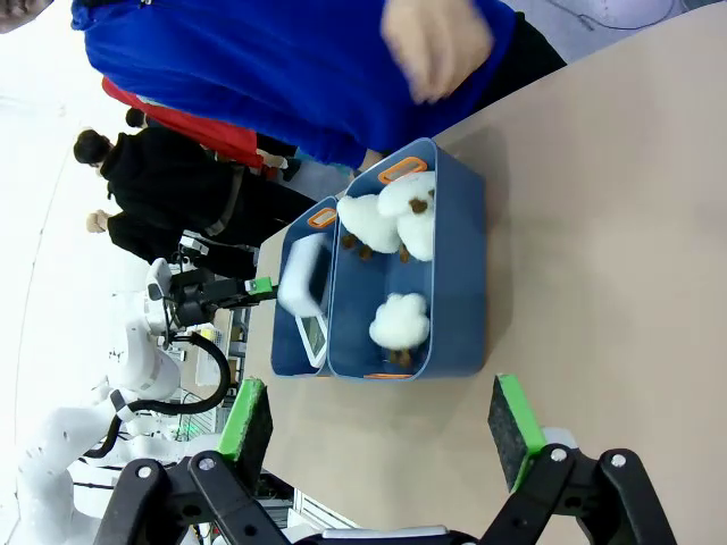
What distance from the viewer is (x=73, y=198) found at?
9.822ft

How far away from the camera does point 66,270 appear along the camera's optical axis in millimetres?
2920

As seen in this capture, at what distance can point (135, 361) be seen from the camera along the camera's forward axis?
0.575 meters

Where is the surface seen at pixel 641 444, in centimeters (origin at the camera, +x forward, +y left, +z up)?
(27.3, -23.4, -13.9)

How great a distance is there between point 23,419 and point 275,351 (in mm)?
3526

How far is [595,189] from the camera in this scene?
0.362m

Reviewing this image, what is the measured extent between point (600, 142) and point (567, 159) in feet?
0.142

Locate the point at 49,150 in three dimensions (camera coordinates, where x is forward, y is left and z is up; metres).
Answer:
(2.855, 2.896, 1.197)

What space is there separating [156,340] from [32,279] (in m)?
3.277

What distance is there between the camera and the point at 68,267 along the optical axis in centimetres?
293.8

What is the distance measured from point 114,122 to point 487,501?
4097 mm

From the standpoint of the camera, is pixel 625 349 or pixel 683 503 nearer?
pixel 683 503

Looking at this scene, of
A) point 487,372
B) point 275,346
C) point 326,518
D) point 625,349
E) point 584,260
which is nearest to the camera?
point 625,349

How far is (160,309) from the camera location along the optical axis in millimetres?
609

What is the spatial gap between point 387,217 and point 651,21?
133.0cm

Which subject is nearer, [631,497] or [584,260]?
[631,497]

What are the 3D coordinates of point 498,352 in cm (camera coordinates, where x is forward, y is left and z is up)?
(42.8, -14.6, -7.8)

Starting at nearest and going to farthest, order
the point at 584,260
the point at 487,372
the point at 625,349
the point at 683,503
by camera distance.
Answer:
the point at 683,503 → the point at 625,349 → the point at 584,260 → the point at 487,372

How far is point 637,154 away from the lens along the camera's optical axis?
0.324 metres

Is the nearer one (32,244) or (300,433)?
(300,433)

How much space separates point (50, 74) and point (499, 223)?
415.8cm

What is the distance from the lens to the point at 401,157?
0.515 m

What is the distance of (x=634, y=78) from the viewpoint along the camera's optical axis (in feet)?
1.079
